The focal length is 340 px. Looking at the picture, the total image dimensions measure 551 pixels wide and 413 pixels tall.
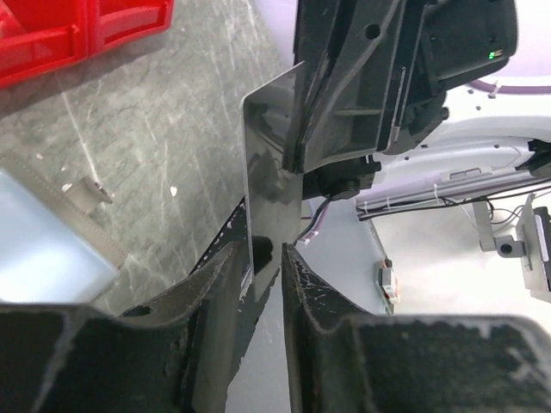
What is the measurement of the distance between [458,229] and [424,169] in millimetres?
642

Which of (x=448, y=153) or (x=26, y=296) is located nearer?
(x=26, y=296)

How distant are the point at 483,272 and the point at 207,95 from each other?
37.27 inches

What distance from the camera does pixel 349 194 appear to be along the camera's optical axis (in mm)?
455

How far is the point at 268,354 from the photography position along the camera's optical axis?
0.416 metres

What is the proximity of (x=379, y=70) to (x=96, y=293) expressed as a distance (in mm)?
238

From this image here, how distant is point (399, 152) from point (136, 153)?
0.257 meters

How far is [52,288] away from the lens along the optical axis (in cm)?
21.8

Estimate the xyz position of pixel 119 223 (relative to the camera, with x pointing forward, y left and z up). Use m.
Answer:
(0.290, 0.134, -0.013)

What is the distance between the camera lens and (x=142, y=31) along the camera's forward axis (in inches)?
12.37

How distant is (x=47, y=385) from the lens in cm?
3.0

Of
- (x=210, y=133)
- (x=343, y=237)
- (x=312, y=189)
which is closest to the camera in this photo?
(x=210, y=133)

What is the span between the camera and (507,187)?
705 millimetres

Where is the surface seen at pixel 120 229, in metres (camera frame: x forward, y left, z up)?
(0.289, 0.133, -0.018)

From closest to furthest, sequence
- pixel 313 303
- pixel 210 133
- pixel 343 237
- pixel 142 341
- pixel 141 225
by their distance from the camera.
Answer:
pixel 142 341 → pixel 313 303 → pixel 141 225 → pixel 210 133 → pixel 343 237

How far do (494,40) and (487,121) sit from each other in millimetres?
132

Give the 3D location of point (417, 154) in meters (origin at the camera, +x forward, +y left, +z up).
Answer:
(0.427, -0.182, 0.069)

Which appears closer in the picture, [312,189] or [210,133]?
[210,133]

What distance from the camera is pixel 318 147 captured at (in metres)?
0.155

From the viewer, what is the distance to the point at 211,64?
45.5 centimetres

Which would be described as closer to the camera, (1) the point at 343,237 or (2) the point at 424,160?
(2) the point at 424,160

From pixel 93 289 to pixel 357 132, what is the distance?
0.675 ft

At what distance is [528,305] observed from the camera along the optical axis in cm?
95.6
